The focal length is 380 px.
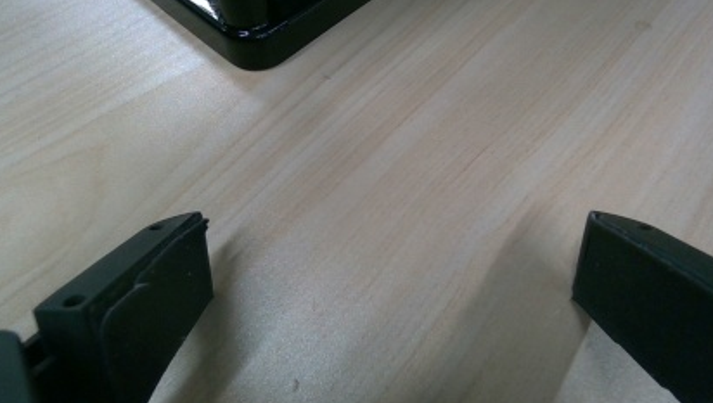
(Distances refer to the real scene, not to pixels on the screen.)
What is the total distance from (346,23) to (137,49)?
77mm

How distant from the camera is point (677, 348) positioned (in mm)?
64

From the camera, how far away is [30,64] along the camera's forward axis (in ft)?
0.430

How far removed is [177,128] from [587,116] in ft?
0.437

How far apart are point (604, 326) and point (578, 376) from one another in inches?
0.71

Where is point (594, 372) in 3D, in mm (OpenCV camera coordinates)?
(57, 41, 89)

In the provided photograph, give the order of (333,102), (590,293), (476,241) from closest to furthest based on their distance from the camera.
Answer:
(590,293) < (476,241) < (333,102)

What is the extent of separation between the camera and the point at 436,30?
14.1 cm

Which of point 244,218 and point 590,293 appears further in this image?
point 244,218

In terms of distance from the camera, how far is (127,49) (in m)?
0.135

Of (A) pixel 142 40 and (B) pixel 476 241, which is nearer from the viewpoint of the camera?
(B) pixel 476 241

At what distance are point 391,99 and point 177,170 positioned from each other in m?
0.071

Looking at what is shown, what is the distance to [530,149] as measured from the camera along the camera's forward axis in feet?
0.384

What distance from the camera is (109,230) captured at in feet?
0.340

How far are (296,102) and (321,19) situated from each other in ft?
0.112

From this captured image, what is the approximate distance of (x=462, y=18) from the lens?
0.471 feet

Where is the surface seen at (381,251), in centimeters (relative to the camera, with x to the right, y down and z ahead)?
(0.7, 1.4, 10.2)

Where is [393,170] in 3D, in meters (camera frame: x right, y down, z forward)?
(0.011, -0.009, 0.113)

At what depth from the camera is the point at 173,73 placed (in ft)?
0.425

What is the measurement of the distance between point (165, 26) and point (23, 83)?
5.1 cm

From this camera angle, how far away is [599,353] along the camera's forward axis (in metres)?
0.091

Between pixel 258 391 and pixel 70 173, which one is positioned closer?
pixel 258 391

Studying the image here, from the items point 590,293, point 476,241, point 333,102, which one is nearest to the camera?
point 590,293
